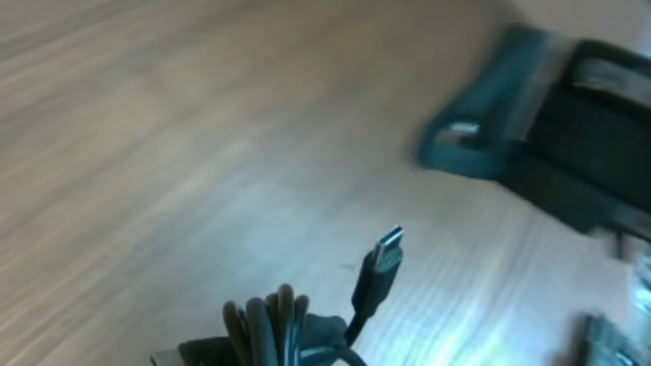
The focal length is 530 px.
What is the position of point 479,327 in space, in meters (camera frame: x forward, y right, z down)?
(0.461, 0.130, 0.125)

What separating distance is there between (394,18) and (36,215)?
45.0 cm

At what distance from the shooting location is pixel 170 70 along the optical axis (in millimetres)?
409

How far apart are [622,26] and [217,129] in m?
0.63

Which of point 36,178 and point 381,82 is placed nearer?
point 36,178

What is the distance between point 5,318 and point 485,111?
10.37 inches

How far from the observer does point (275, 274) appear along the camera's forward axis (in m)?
0.38

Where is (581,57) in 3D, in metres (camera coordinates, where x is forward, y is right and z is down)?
(0.225, 0.102, -0.050)

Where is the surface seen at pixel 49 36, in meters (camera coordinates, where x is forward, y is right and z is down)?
(0.365, -0.198, -0.105)

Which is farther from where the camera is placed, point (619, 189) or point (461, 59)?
point (461, 59)

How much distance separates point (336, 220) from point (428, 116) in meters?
0.19

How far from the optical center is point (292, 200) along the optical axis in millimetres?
415

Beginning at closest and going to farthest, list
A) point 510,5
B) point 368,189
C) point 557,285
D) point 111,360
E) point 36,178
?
1. point 111,360
2. point 36,178
3. point 368,189
4. point 557,285
5. point 510,5

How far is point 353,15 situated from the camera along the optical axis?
57.8 centimetres

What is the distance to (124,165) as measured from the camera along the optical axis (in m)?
0.35

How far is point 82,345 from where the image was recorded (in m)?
0.28

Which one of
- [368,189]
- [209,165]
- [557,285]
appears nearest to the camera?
[209,165]

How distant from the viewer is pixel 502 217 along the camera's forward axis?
551 millimetres

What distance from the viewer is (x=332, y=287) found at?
15.62 inches

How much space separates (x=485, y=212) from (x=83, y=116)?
1.258 feet

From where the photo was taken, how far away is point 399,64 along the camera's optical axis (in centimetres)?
58.0

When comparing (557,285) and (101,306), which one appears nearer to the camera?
(101,306)

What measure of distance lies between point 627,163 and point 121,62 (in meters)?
0.33
